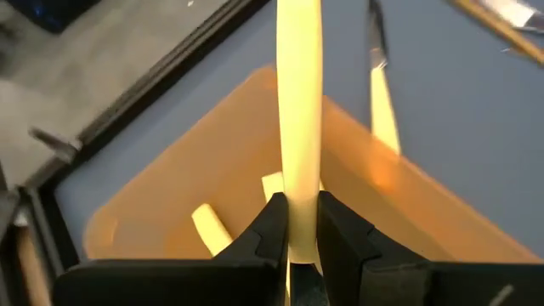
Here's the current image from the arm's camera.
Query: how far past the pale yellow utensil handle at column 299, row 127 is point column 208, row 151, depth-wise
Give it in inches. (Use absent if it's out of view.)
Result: 6.9 in farther.
